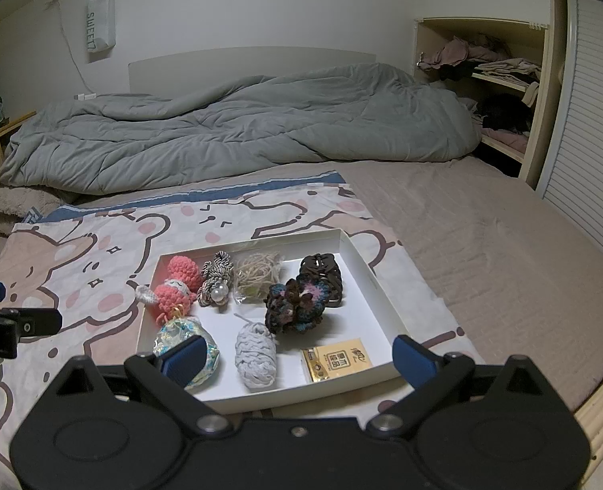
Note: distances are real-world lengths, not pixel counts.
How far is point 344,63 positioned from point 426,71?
0.46m

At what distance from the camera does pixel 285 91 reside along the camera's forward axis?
41.88 inches

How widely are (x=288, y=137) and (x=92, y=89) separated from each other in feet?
3.40

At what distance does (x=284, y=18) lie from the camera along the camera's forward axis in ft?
3.51

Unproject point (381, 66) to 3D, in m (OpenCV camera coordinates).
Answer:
(0.354, -0.805, 1.119)

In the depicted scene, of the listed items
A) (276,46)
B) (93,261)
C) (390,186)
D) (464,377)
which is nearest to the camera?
(464,377)

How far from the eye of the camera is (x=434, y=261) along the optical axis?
0.54 m

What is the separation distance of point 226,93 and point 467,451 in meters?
1.28

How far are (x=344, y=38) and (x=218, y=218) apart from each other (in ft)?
3.79

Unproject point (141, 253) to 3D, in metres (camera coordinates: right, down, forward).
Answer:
(-0.319, 0.012, 0.531)

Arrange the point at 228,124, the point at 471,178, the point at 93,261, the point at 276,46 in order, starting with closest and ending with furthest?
the point at 93,261
the point at 471,178
the point at 228,124
the point at 276,46

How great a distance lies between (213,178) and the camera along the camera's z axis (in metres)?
0.85

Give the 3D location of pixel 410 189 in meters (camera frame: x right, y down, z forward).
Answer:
(0.307, -0.160, 0.790)

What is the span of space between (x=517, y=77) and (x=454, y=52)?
0.39m

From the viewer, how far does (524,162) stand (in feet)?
2.64

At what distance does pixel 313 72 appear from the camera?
3.550 feet

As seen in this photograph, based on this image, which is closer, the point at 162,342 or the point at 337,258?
the point at 162,342

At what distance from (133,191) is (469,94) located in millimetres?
1461

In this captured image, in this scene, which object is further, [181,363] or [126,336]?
[126,336]

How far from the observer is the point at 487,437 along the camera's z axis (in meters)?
0.04

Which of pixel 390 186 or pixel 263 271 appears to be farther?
pixel 390 186

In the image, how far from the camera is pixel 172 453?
0.134 feet

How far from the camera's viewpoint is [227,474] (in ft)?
0.13
